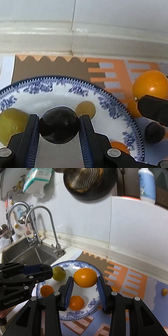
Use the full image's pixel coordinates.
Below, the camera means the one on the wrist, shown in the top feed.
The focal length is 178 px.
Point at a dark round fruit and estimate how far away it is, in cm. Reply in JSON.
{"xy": [59, 131], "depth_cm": 10.8}
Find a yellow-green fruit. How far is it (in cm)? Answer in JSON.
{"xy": [10, 125], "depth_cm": 17.4}
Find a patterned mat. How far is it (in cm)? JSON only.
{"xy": [162, 66], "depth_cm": 34.8}
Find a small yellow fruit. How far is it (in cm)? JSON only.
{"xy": [85, 109], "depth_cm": 22.6}
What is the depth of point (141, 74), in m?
0.136
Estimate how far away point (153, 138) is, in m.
0.205
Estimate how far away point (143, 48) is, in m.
0.361
